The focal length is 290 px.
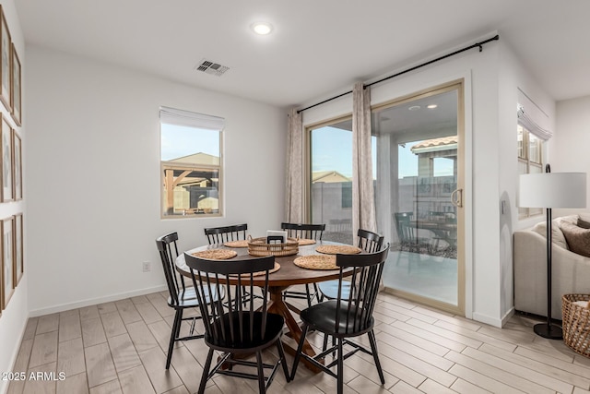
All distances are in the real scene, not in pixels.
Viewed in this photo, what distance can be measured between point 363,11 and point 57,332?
379 cm

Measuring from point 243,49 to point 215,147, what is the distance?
160 cm

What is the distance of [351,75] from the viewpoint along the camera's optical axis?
3.61 m

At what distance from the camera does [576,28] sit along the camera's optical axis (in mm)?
2613

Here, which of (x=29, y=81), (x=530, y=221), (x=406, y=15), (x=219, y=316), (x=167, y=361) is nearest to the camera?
(x=219, y=316)

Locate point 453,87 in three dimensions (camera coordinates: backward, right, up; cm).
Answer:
(-295, 159, 111)

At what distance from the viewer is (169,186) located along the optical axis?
3.84m

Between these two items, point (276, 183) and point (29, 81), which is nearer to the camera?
point (29, 81)

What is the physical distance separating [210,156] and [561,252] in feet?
13.5

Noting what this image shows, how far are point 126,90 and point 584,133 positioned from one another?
6.47 m

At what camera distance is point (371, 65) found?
3324 millimetres

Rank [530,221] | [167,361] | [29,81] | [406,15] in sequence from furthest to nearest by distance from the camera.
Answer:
[530,221] → [29,81] → [406,15] → [167,361]

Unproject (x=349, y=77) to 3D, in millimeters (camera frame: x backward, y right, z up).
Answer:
(-3688, 691, 1498)

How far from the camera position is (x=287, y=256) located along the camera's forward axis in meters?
2.34

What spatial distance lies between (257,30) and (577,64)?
3.64 m

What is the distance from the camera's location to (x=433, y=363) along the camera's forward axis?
210cm

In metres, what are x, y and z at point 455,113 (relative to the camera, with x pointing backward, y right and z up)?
(-3.00, 1.65, 0.85)

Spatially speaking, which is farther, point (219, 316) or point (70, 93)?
point (70, 93)

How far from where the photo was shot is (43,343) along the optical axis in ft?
7.83

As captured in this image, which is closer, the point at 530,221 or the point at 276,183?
the point at 530,221

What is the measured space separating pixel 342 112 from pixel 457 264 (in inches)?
94.1

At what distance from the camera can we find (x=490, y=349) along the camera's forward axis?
2.28 metres

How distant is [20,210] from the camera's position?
2.55 meters
